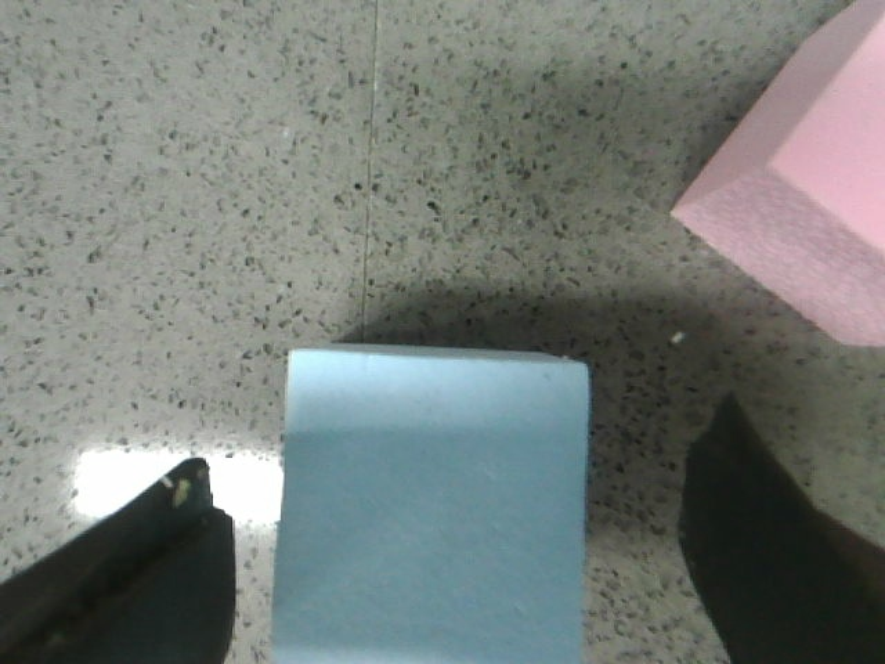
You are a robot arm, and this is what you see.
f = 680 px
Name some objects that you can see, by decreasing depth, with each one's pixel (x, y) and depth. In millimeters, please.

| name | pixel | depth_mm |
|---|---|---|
| pink block | [794, 197] | 136 |
| light blue block | [433, 508] | 132 |

